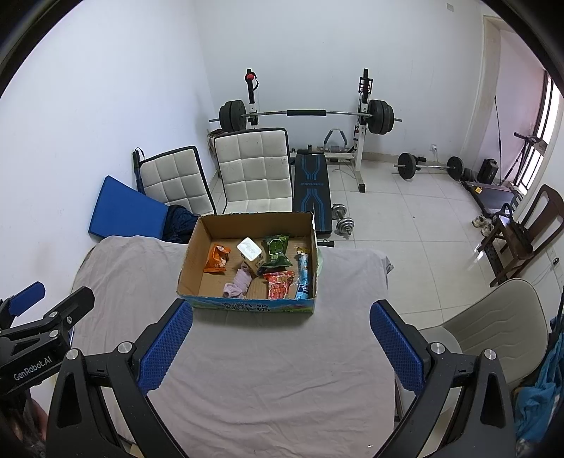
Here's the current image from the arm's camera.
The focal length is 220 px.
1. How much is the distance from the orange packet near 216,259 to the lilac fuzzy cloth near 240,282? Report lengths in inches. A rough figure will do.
~4 inches
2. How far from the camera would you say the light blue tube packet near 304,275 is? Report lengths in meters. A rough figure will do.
~0.54 meters
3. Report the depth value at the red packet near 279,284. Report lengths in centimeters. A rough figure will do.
~52 centimeters
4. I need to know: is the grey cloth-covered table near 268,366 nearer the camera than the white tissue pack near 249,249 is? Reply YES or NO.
YES
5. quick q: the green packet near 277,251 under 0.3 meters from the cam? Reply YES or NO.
NO
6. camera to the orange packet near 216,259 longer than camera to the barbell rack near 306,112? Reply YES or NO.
NO
